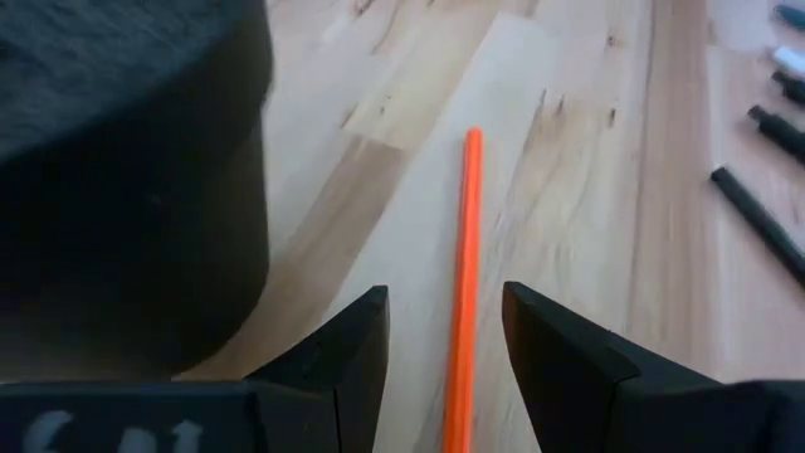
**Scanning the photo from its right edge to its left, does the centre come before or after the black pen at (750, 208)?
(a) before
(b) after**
b

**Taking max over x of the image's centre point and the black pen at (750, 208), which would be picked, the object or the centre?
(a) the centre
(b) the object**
b

